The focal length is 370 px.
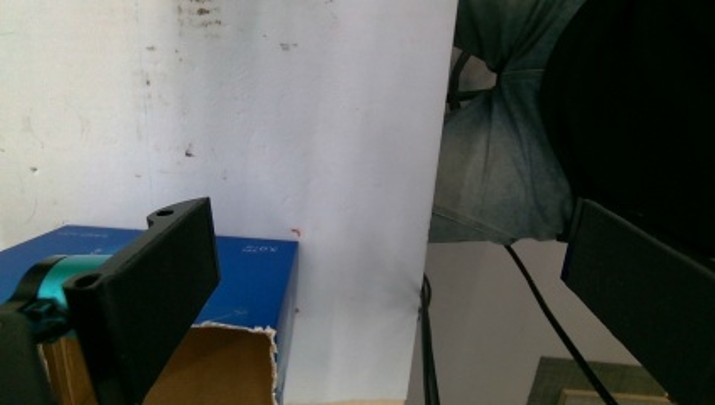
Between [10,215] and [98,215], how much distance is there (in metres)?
0.087

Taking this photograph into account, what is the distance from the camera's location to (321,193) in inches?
15.27

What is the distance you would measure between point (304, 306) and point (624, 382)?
1.440 meters

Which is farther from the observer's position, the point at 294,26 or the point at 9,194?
the point at 9,194

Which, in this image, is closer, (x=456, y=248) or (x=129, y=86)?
(x=129, y=86)

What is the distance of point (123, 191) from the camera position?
1.232ft

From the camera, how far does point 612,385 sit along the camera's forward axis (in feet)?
4.266

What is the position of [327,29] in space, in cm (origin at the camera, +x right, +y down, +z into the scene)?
(-2.9, -16.6, 34.9)

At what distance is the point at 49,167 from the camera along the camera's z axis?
0.365 m

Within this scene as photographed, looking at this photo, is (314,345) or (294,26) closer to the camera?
(294,26)

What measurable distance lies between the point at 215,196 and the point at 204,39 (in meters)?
0.153

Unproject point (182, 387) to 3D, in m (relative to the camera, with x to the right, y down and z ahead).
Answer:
(-0.157, 0.165, 0.326)

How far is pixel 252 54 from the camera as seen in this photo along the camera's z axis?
0.351m

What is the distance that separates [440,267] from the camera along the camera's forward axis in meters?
1.132

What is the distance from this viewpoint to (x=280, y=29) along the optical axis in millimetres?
346

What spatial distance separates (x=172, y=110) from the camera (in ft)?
1.177

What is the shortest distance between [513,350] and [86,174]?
4.245 feet

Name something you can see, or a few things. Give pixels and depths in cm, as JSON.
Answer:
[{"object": "box", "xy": [245, 279], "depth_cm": 30.8}]
